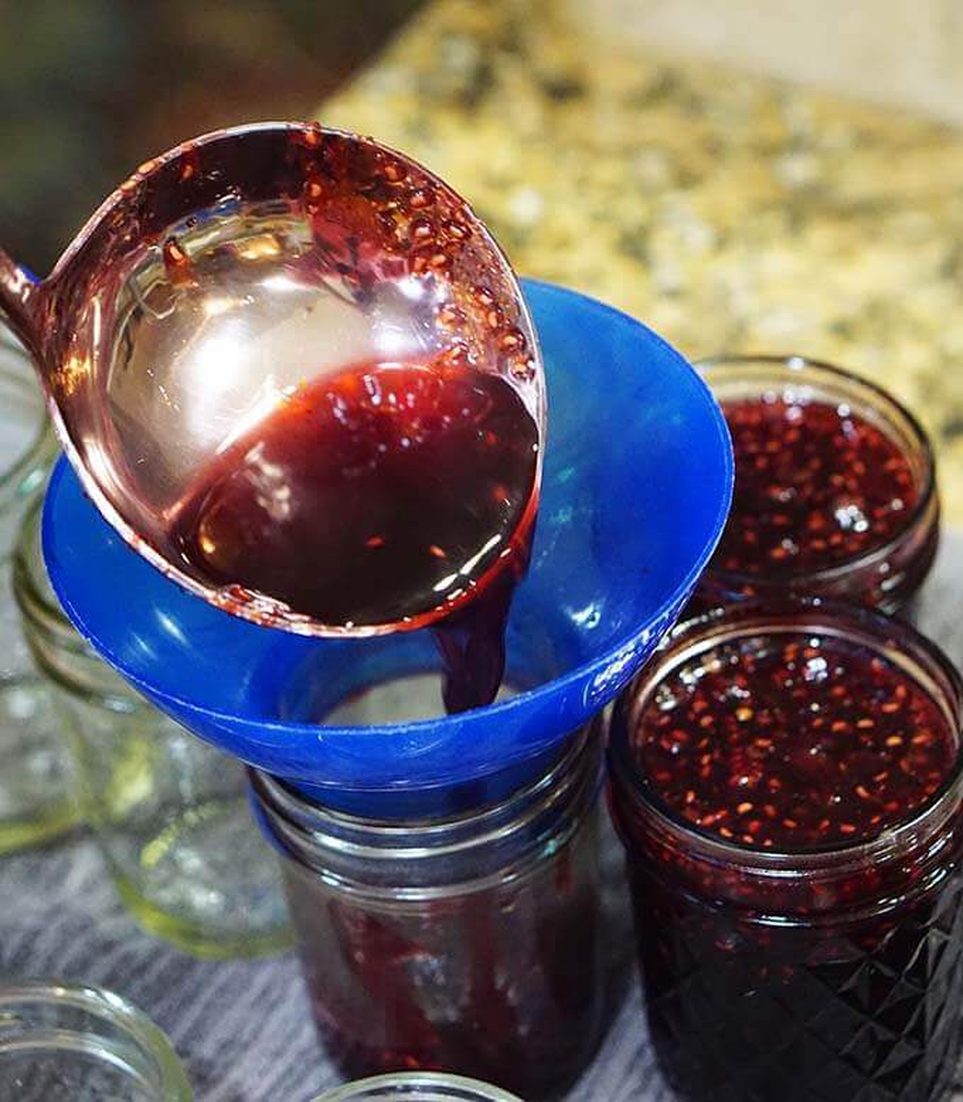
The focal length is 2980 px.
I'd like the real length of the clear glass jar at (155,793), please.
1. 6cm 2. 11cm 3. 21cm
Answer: 2.
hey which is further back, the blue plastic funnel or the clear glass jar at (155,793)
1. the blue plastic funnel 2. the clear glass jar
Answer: 2.
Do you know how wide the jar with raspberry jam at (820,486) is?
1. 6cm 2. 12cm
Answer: 1.
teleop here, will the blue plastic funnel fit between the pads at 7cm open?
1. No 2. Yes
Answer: 1.
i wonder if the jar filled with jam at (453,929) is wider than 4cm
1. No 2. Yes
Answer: 2.
